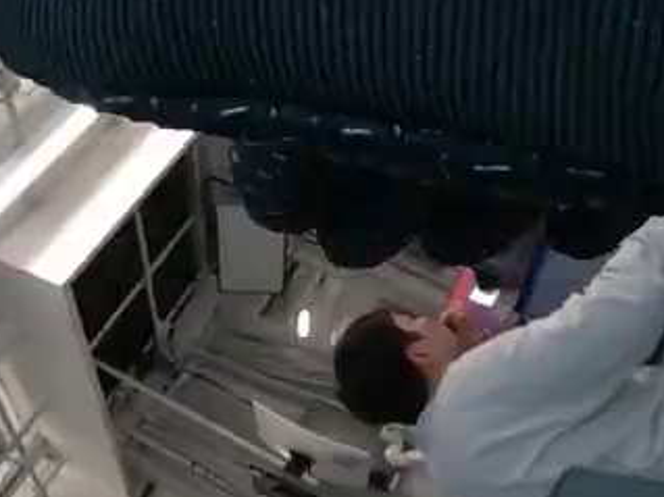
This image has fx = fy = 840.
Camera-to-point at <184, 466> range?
The camera is 4.59 m from the point at <184, 466>.
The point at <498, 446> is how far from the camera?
The depth is 1.38 m.
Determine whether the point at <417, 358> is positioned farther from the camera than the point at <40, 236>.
No.
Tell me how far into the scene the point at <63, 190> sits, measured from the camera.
About 3.46 m from the camera.
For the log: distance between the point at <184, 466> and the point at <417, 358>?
Estimated: 3.37 m.
